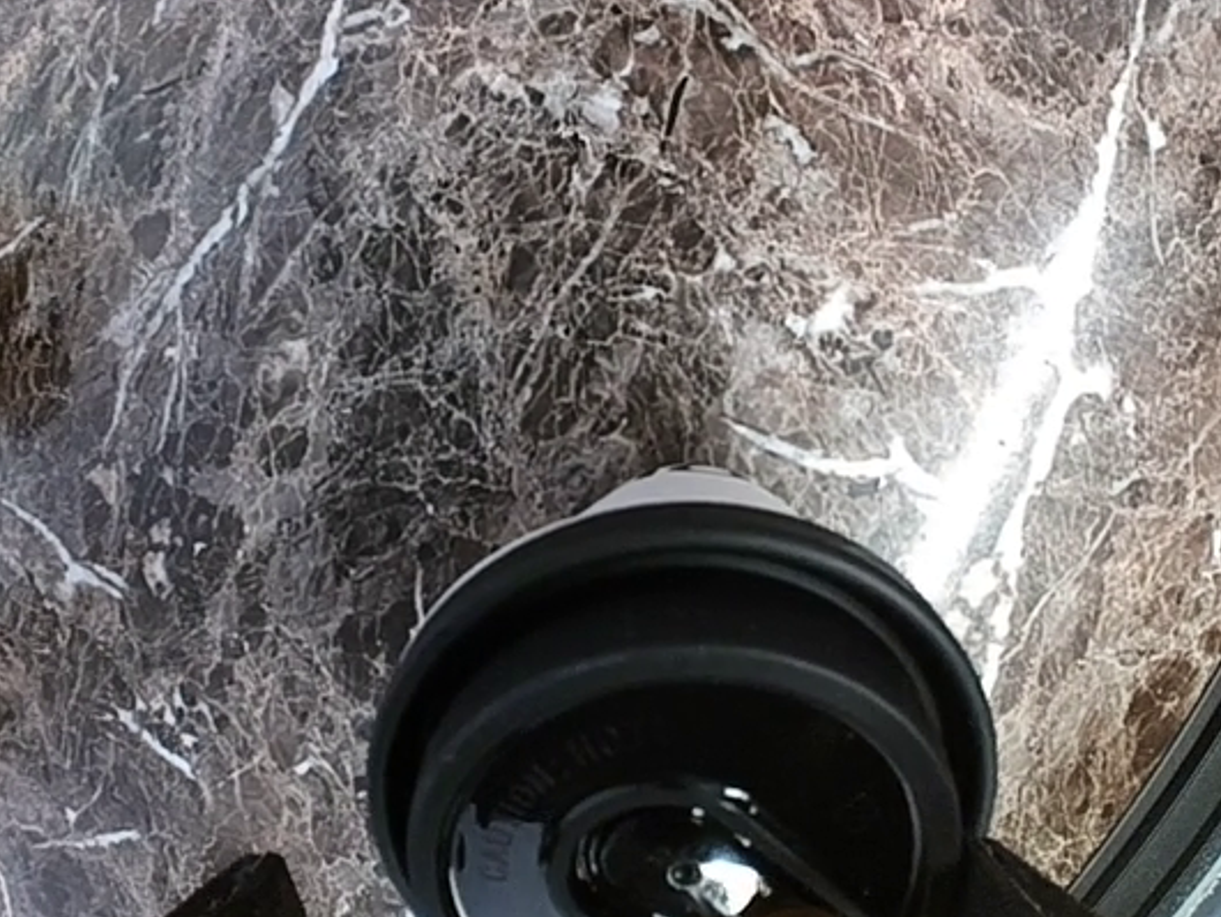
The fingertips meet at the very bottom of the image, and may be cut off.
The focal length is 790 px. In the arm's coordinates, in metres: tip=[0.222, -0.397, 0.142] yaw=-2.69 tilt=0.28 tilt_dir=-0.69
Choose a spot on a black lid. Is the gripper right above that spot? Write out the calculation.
Black lid: at (680, 747)
Going straight down, the gripper lands at: (621, 903)
Error right in the picture ≈ 0.007 m
Error up in the picture ≈ 0.026 m
Picture right, in the arm's axes = (cos(yaw), sin(yaw)) = (cos(-2.69), sin(-2.69)) = (-0.900, -0.436)
Picture up, in the arm's axes = (-sin(yaw), cos(yaw)) = (0.436, -0.900)
Move = error right · picture right + error up · picture up = 0.007 · (-0.900, -0.436) + 0.026 · (0.436, -0.900) = (0.005, -0.026) m
New position = tip + move = (0.222, -0.397) + (0.005, -0.026) = (0.227, -0.423) m
Distance to move = √(0.005² + (-0.026)²) = 0.026 m
Lined up (within 0.02 m)? 0.026 ≥ 0.02, so no
